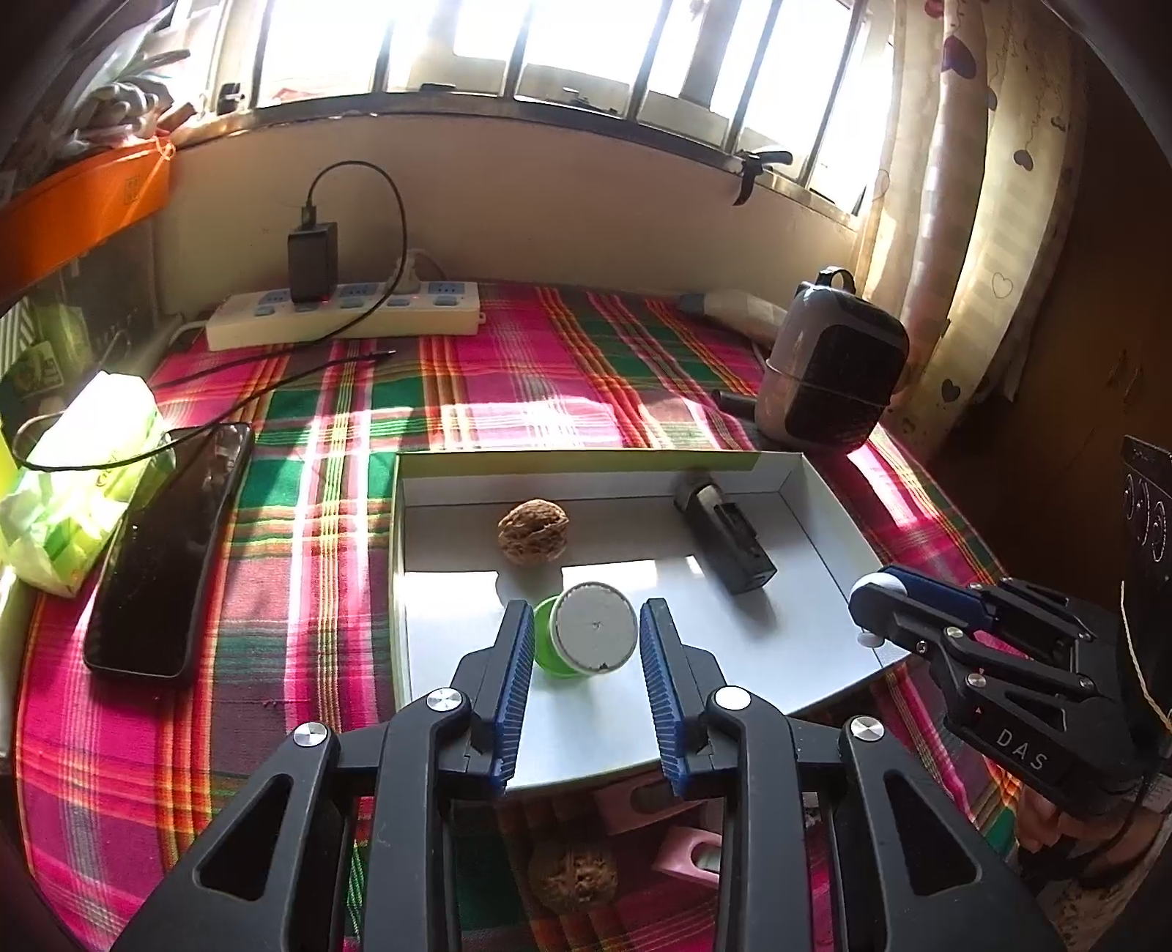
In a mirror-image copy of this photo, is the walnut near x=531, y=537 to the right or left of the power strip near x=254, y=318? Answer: left
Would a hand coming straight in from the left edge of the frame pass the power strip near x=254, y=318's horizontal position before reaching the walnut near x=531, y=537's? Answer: yes
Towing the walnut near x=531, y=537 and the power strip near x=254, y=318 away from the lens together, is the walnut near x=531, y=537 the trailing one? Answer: yes
